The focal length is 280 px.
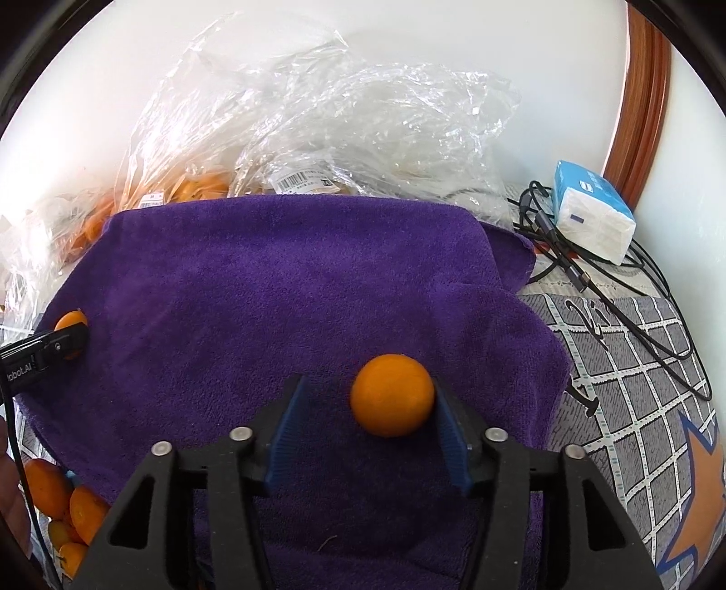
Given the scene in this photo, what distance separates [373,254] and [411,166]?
0.125 meters

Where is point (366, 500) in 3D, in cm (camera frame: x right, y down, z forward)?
(-0.1, 7.7, 9.4)

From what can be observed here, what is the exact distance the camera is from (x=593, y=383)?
0.404 ft

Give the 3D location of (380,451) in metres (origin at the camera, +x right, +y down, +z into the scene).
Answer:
(0.005, 0.060, 0.109)

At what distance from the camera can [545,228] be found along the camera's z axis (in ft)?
0.679

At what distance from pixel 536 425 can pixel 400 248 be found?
0.135 meters

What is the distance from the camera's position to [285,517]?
0.288 feet

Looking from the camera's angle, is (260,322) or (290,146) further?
(290,146)

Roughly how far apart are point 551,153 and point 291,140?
0.344 m

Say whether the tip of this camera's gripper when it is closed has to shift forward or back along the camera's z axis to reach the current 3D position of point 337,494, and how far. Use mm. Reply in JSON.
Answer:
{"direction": "back", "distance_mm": 33}

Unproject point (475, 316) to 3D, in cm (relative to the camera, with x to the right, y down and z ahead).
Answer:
(5.1, 0.3, 12.7)

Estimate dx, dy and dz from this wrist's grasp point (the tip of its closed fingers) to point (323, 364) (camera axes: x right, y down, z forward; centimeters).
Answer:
(-2.3, -0.9, 0.7)

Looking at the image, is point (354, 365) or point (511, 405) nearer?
point (511, 405)

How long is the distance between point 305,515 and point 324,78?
0.333 meters

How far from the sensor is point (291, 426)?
0.288ft

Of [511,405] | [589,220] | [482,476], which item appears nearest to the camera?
[482,476]

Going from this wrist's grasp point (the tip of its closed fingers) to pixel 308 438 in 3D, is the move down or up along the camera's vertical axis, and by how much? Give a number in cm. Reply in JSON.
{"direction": "down", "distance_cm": 2.0}

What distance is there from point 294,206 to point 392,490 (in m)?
0.180

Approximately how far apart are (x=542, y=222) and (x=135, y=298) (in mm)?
348

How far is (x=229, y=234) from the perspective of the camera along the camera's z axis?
0.193m

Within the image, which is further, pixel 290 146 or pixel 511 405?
pixel 290 146

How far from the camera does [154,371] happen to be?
126 mm

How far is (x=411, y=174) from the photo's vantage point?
0.242 metres

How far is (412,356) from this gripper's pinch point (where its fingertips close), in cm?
2.7

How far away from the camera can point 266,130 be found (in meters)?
0.230

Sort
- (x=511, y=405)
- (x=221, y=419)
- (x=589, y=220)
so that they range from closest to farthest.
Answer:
(x=511, y=405)
(x=221, y=419)
(x=589, y=220)

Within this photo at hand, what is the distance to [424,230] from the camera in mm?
177
